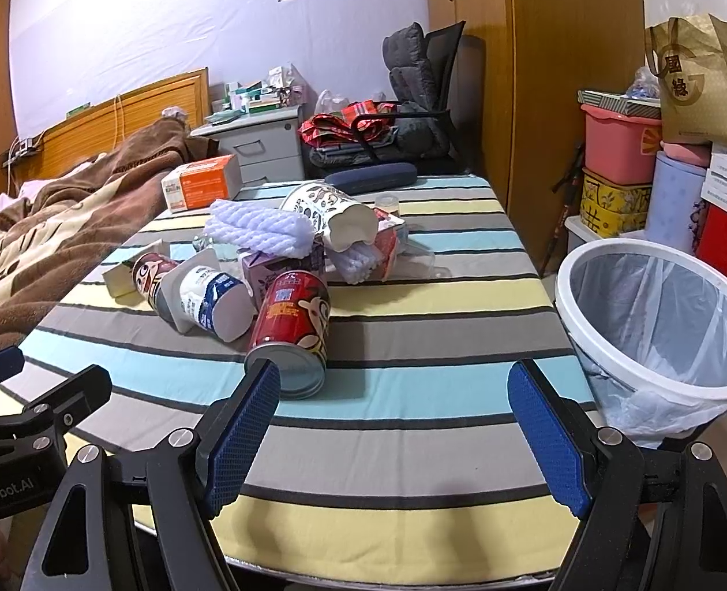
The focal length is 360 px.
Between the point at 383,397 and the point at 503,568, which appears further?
the point at 383,397

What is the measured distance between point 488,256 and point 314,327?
21.0cm

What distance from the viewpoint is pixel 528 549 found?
0.411ft

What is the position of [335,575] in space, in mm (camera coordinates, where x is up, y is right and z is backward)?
(-133, -16, -130)

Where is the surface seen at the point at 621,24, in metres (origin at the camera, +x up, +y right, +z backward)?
(0.828, 0.784, -0.626)

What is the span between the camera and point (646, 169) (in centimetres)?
70.5

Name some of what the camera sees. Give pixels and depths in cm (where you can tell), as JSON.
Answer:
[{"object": "red can", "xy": [292, 324], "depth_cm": 21.2}, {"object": "patterned paper cup", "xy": [335, 219], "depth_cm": 26.9}, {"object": "white bin", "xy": [664, 318], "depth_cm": 32.0}, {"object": "paper bag", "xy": [704, 81]}, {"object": "purple foam roll", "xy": [261, 229], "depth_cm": 27.5}, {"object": "white-and-blue milk carton", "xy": [208, 297], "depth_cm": 25.1}]

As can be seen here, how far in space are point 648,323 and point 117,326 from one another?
607 mm

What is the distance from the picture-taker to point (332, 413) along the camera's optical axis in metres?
0.213

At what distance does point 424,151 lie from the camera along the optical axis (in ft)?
3.263

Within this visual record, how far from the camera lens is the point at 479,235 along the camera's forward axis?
0.384 m

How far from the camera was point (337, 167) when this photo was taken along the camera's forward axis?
101.1 centimetres

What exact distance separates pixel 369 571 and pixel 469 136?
1225mm

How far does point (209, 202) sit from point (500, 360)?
52.3 centimetres

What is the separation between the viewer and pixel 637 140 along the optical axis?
66.3 cm

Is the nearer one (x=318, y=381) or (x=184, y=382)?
(x=318, y=381)

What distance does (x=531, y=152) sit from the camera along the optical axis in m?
0.888

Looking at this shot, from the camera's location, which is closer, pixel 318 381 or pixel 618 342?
pixel 318 381
